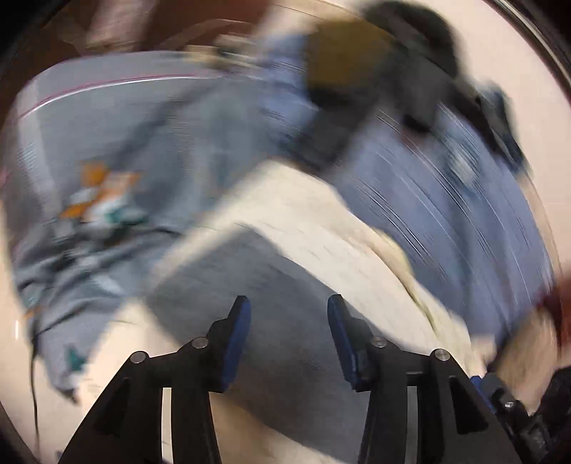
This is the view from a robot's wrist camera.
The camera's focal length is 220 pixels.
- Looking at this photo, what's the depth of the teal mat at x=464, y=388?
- Not in frame
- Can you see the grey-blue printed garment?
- Yes
